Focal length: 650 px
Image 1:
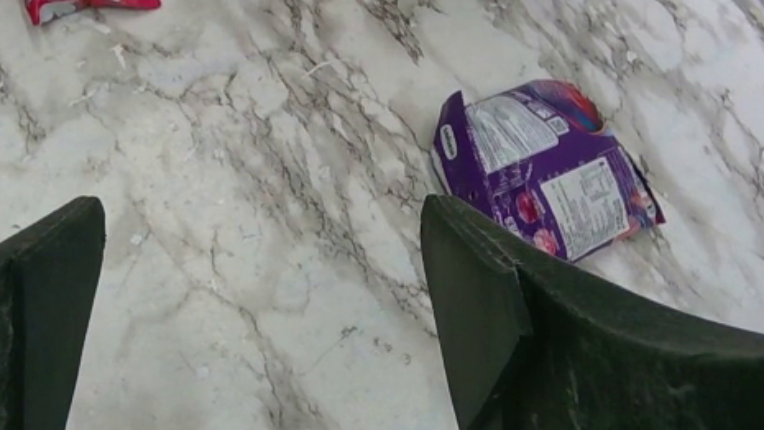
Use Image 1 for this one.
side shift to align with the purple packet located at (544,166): right 16 cm
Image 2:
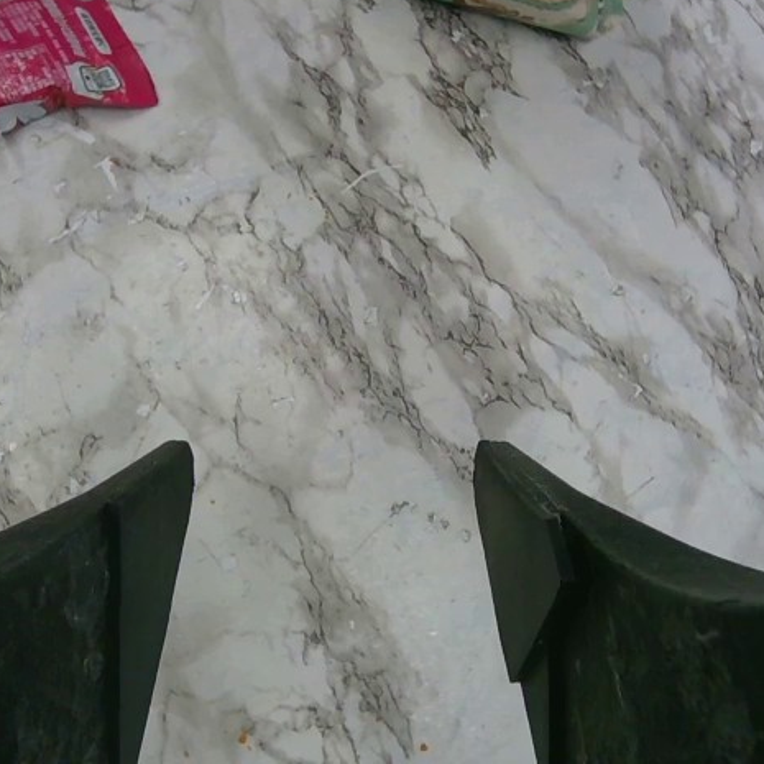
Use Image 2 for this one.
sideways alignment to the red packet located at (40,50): left 15 cm
